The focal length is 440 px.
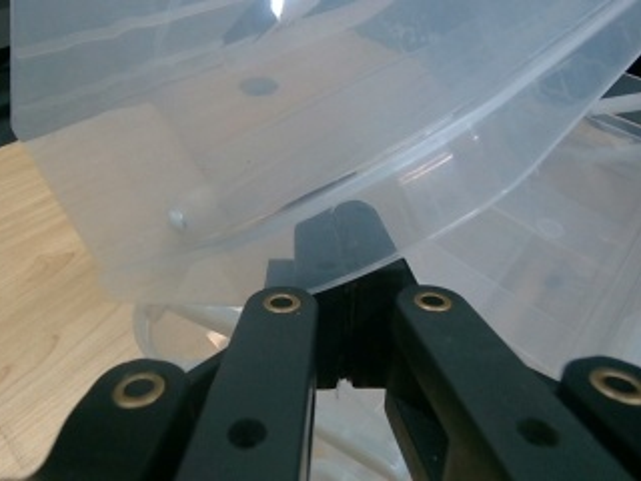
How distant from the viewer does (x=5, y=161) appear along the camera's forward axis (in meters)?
0.410

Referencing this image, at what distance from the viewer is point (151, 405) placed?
0.055 meters

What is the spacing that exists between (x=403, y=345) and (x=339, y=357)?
0.019 meters

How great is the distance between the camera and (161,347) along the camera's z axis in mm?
288

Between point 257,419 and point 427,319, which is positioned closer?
point 257,419

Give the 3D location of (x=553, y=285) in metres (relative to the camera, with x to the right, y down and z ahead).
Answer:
(0.191, 0.037, 0.365)

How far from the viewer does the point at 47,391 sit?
26.5cm

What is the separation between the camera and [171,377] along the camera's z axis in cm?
6.0

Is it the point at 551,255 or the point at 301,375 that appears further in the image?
the point at 551,255

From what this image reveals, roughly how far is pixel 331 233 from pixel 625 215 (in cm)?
44.1

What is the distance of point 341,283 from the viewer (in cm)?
9.0

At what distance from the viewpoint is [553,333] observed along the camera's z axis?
1.100ft

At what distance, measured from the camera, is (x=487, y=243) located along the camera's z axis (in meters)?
0.387

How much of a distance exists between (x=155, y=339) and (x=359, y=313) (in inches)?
9.52

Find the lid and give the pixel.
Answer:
[325, 99]

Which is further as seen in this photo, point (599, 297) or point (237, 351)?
point (599, 297)

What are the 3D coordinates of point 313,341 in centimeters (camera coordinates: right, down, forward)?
(-0.1, 1.6, 6.9)

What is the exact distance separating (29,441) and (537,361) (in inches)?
13.27
